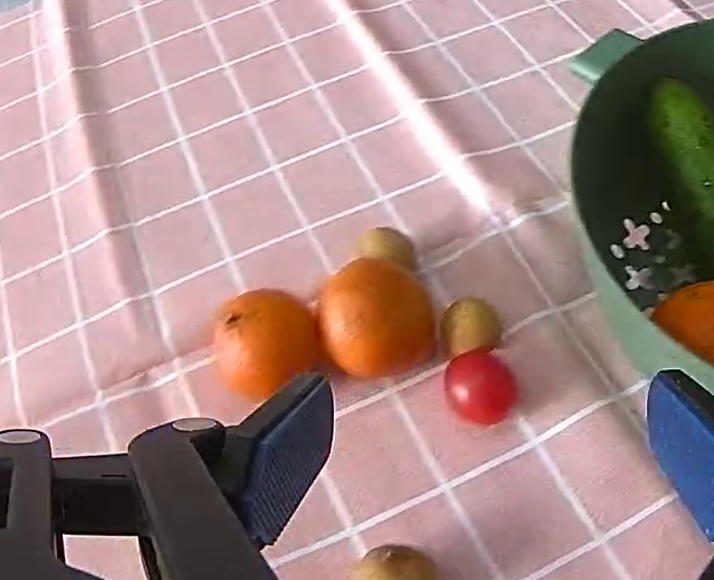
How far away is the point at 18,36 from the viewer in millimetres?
509

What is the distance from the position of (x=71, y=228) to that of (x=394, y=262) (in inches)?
6.92

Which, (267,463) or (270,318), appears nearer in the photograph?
(267,463)

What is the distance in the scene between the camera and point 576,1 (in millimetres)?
453

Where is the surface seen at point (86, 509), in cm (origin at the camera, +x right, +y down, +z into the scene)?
(-3.5, 2.8, 9.7)

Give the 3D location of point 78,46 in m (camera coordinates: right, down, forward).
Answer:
(-0.184, -0.150, 0.485)

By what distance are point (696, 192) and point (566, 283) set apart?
71 mm

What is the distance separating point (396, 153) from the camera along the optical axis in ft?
1.31

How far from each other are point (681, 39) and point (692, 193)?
7.1 cm

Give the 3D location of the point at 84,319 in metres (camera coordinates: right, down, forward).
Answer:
(-0.128, 0.016, 0.364)

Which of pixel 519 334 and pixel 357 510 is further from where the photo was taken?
pixel 519 334

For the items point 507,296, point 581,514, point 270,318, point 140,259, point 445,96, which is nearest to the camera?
point 581,514

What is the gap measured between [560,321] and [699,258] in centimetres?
6.4

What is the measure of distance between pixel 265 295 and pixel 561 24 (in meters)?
0.25

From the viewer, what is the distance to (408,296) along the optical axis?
12.13 inches

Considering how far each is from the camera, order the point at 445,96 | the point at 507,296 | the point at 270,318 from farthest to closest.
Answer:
the point at 445,96, the point at 507,296, the point at 270,318

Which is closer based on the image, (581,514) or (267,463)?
(267,463)

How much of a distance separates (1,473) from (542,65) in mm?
391

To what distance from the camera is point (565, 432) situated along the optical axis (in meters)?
0.30

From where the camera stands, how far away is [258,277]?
36.3 cm

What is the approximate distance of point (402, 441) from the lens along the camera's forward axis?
1.028 feet

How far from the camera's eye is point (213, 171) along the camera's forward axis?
0.41 meters

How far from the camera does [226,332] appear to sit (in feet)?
1.02
